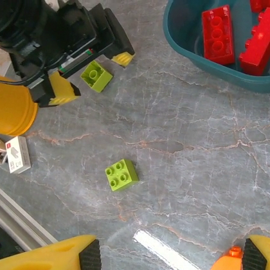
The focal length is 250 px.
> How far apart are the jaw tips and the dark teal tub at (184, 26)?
About 28.2 centimeters.
